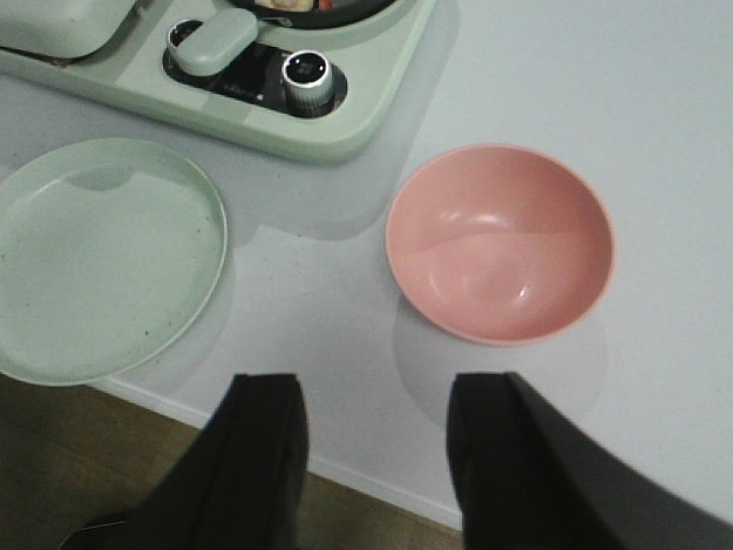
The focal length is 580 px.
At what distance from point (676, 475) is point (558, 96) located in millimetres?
282

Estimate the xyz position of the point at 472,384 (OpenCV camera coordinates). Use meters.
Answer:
(0.020, 0.021, 0.113)

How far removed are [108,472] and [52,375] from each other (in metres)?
0.839

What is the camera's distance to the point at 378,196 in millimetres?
426

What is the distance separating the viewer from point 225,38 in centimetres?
36.0

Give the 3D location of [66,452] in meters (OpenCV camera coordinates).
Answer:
(-0.574, 0.338, 1.119)

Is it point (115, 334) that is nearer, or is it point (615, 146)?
point (115, 334)

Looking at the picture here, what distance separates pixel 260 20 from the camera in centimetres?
41.0

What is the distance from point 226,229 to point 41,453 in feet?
3.173

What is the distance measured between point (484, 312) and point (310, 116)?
17.3cm

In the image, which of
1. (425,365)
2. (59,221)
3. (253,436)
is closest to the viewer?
(253,436)

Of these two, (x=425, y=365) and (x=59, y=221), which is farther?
(x=59, y=221)

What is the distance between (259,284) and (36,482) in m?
0.964

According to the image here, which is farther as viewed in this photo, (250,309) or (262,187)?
(262,187)

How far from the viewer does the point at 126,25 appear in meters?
0.422

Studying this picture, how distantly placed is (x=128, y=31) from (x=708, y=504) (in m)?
0.490

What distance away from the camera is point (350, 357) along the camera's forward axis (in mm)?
382

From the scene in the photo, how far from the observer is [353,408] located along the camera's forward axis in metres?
0.369

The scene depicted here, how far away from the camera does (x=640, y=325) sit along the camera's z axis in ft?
1.252

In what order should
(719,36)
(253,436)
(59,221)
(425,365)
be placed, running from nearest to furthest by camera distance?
1. (253,436)
2. (425,365)
3. (59,221)
4. (719,36)

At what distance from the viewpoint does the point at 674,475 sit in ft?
1.139

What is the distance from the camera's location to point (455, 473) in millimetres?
107

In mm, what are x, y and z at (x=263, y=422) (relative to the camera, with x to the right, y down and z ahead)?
(-17, 25, 97)
